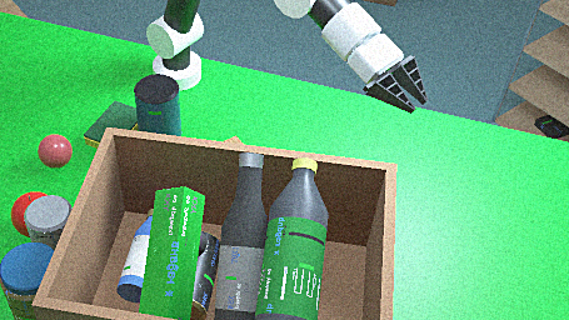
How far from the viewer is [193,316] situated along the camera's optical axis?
92.9 centimetres

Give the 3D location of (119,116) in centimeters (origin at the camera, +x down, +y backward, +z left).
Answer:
(-7.5, -120.2, 28.7)

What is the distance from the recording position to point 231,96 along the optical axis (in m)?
1.293

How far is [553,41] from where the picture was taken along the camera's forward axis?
2.390 m

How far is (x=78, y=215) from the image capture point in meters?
0.860

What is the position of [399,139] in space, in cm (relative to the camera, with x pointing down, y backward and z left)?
(-3.4, -124.1, -19.2)

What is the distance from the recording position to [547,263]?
3.538 feet

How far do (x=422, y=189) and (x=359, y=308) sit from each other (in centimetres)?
25.8

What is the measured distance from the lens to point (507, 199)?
1.161m

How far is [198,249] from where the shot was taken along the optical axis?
2.956ft

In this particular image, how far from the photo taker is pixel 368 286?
964mm

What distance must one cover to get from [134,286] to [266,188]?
232 mm

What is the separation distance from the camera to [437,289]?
1.031 metres

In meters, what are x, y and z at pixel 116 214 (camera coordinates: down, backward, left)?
(0.082, -1.037, 0.252)
